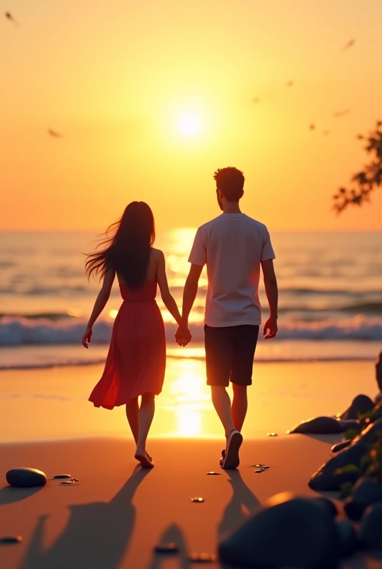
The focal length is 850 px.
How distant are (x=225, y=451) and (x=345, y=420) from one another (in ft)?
7.55

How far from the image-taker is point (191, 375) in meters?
12.4

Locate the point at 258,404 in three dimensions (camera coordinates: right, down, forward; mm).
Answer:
(781, 1384, 9852)

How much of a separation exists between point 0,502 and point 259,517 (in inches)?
82.5

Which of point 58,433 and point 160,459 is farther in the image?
point 58,433

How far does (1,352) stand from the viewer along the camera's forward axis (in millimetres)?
16719

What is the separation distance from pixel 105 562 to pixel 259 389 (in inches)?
272

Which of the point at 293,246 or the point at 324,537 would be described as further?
the point at 293,246

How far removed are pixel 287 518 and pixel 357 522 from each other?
0.71 meters

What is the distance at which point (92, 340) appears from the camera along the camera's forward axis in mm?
18781

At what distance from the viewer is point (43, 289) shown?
38375 millimetres

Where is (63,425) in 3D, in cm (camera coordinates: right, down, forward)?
(-129, 143, 860)

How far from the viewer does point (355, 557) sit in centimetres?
413

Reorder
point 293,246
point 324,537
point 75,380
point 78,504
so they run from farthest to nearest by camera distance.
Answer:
point 293,246, point 75,380, point 78,504, point 324,537

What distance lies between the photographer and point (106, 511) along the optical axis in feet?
17.1

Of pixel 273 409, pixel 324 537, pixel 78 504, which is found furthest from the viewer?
pixel 273 409

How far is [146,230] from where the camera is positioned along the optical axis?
6.69 m

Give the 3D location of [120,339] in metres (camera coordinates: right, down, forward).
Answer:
(-0.55, 0.43, 6.68)

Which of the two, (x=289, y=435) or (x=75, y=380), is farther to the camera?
(x=75, y=380)

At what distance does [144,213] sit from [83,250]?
65088 mm

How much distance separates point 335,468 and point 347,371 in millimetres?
7792

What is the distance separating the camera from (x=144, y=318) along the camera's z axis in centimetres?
669

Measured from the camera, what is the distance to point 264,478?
6109 mm
